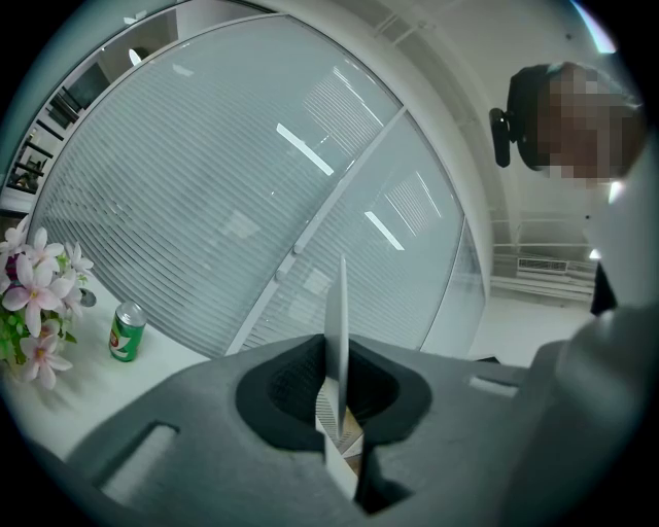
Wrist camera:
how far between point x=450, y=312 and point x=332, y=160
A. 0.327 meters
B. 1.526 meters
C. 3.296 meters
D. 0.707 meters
B.
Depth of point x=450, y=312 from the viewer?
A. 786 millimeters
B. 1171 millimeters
B.
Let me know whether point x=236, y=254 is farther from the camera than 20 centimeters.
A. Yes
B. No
A.
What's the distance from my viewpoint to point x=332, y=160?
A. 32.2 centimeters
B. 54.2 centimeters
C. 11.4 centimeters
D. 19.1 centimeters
B.
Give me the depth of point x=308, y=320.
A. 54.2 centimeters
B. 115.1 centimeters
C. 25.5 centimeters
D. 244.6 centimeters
A.
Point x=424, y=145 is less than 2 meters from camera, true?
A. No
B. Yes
B.
